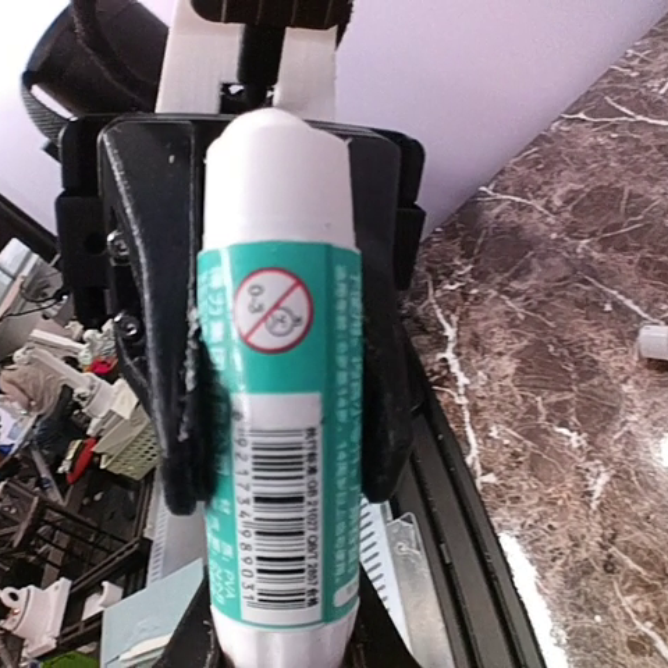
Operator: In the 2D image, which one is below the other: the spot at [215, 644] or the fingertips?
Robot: the spot at [215, 644]
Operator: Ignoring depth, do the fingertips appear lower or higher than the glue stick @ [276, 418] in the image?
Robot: lower
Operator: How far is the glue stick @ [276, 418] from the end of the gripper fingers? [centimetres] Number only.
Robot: 5.6
